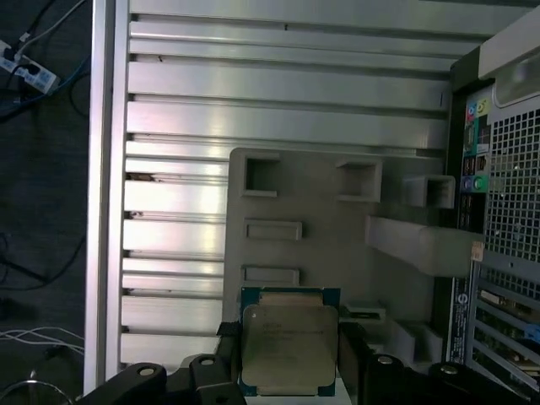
Distance of the point at (x=7, y=256) from the lens? 1135 millimeters
Which sits in front relative to the camera, the cpu at (x=287, y=342) or the grey plastic tray at (x=337, y=245)? the cpu
hey which is further back, the point at (x=337, y=175) or the point at (x=279, y=392) the point at (x=337, y=175)
If you measured straight from the cpu at (x=287, y=342) to the grey plastic tray at (x=337, y=245) with a ruler, what would you get? 204 millimeters
If I drew a straight line from the point at (x=279, y=392) to the point at (x=337, y=175), how long would it be? 227 millimeters
For the log: distance between the point at (x=414, y=178) and the point at (x=7, y=256)? 1341 millimeters
Taking depth into account, what's the distance between the point at (x=458, y=49) and the point at (x=220, y=195)? 285 millimeters
